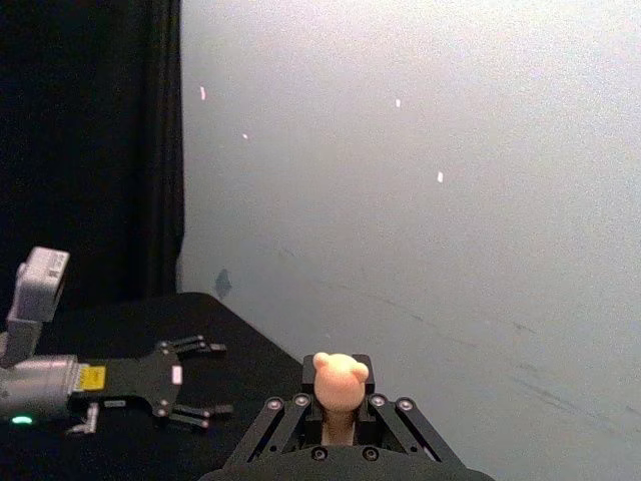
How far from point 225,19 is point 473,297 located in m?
0.700

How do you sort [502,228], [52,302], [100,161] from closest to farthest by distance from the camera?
[52,302] < [502,228] < [100,161]

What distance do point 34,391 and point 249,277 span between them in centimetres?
47.6

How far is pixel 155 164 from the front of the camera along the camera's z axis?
0.936 meters

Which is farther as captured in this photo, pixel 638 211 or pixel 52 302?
pixel 638 211

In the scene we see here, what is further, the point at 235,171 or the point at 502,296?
the point at 235,171

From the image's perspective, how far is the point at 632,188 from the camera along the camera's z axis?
343 mm

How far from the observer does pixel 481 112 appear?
0.432 meters

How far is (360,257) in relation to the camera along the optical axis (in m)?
0.584

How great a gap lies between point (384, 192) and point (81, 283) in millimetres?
756

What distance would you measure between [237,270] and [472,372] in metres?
0.518

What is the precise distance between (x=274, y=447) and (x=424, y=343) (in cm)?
43.7

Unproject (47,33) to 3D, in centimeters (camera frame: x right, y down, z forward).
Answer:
(-53.2, -40.7, 76.8)

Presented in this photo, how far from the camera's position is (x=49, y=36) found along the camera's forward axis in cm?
77.1

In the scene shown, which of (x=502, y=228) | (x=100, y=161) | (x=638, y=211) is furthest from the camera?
(x=100, y=161)

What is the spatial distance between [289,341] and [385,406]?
61.1 cm

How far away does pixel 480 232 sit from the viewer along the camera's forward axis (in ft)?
1.472

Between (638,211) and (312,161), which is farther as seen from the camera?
(312,161)

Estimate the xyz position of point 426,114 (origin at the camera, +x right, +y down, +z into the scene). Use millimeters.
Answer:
(132, -154, 482)

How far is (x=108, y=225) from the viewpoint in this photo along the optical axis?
0.923 meters

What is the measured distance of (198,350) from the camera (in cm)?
44.9

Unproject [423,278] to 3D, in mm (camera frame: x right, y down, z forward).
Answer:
(135, 48, 509)

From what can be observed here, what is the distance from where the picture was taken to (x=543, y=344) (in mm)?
409
